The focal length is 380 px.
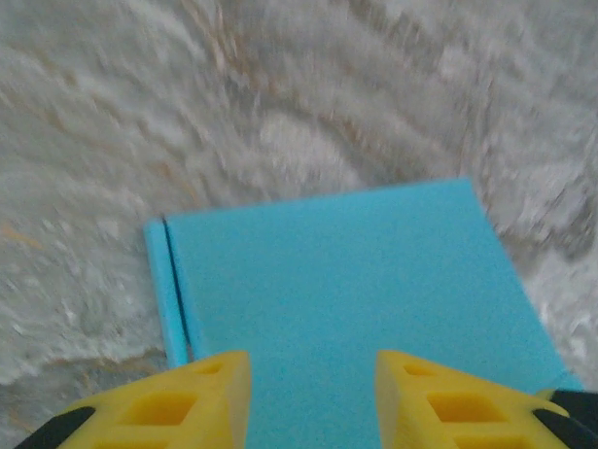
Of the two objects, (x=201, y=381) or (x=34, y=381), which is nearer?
(x=201, y=381)

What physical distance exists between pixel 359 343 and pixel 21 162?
155mm

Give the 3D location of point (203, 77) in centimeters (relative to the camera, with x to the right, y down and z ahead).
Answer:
(-4.9, -7.5, 19.5)

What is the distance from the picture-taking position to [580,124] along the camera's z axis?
42.6 centimetres

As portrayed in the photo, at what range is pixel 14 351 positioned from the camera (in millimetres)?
142

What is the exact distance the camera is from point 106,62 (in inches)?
6.77

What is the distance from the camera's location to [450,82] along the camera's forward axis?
30.5 centimetres

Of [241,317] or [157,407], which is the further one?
[241,317]

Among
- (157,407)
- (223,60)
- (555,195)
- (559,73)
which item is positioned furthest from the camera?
(559,73)

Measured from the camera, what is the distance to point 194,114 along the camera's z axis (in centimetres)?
19.0

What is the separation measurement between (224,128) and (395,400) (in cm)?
16.1

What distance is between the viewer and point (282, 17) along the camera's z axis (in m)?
0.23

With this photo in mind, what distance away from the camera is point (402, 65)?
27.7 cm

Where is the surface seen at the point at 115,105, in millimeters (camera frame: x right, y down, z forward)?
(-82, -53, 172)

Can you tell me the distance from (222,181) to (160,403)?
0.14 m

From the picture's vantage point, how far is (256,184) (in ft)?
0.67

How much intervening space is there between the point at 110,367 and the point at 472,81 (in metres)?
0.33

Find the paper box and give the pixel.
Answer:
(352, 277)
